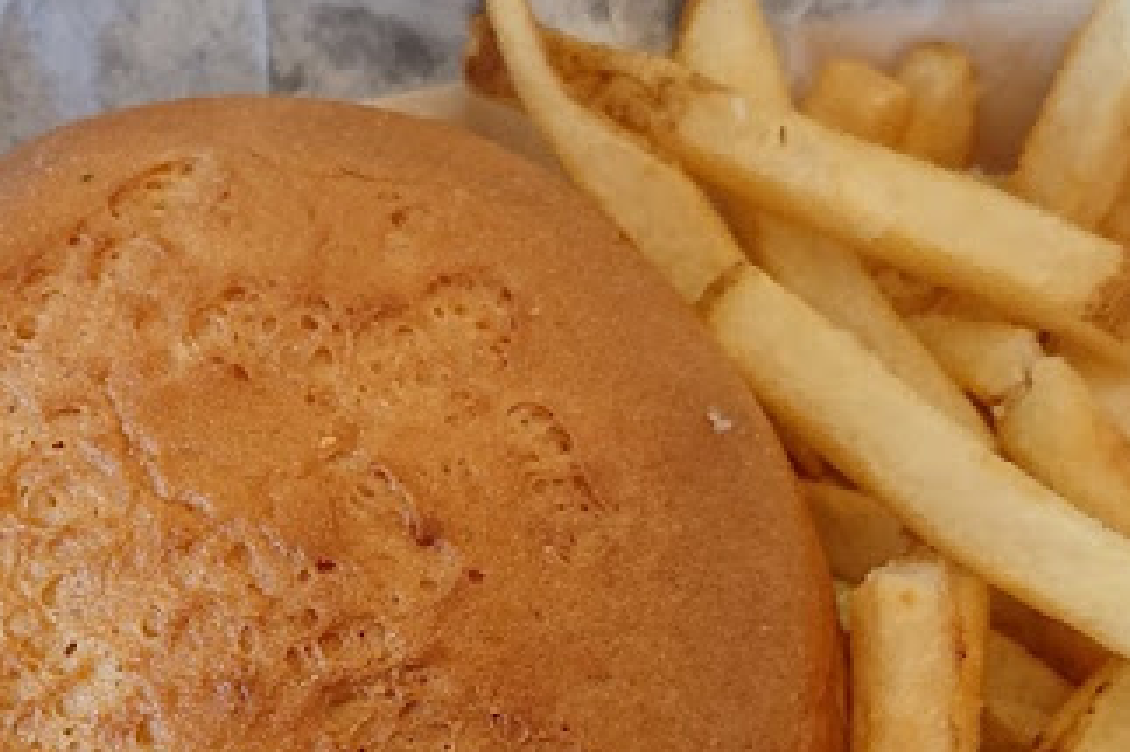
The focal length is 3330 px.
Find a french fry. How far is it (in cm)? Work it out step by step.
Position in the image: (820, 173)
Edges: (491, 26), (1121, 313)
Span in pixels = √((1121 - 491)² + (313 - 26)²) = 692 px
Actual span ≈ 7.5 cm
Distance = focal length × actual span / span in pixels = 3330 × 7.5 / 692 = 36.1 cm
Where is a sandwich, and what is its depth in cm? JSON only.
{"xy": [264, 687], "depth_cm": 31.7}
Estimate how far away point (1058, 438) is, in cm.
34.9
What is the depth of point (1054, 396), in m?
0.349
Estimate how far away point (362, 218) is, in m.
0.345
